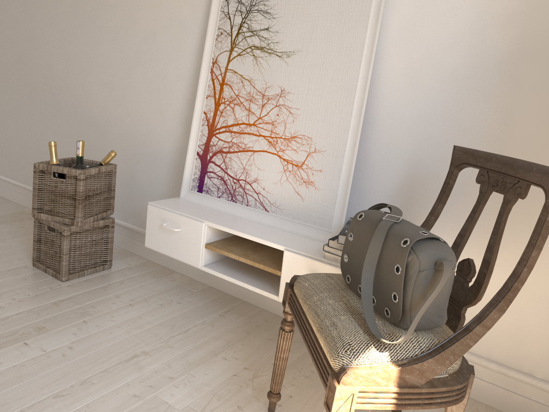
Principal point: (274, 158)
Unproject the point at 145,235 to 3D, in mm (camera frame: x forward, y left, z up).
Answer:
(2626, 719, -427)

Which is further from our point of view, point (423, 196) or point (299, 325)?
point (423, 196)

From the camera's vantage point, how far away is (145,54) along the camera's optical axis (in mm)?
2567

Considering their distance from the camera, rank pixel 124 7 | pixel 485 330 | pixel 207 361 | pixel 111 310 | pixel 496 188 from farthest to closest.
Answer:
pixel 124 7
pixel 111 310
pixel 207 361
pixel 496 188
pixel 485 330

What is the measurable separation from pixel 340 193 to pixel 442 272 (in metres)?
0.75

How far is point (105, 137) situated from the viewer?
2.81m

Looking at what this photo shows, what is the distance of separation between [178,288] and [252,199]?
66cm

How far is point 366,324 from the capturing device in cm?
110

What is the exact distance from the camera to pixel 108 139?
2.79 meters

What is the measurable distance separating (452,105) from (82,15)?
88.9 inches

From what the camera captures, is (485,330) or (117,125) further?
(117,125)

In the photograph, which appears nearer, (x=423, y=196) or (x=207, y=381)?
(x=207, y=381)

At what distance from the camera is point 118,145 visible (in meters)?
2.74

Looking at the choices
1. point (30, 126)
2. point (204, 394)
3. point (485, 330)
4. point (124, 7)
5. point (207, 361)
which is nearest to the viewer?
point (485, 330)

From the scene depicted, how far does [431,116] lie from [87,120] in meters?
2.09

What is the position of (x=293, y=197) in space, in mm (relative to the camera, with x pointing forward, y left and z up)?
(1906, -77, -156)

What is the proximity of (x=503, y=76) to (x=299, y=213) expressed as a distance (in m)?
0.88

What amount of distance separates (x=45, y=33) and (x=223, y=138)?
69.4 inches

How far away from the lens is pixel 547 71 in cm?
150

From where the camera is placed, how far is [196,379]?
1615 millimetres

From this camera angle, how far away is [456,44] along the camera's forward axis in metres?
1.65

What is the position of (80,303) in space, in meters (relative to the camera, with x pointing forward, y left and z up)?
(2.05, 0.84, -0.63)

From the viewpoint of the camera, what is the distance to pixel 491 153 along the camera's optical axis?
1320mm
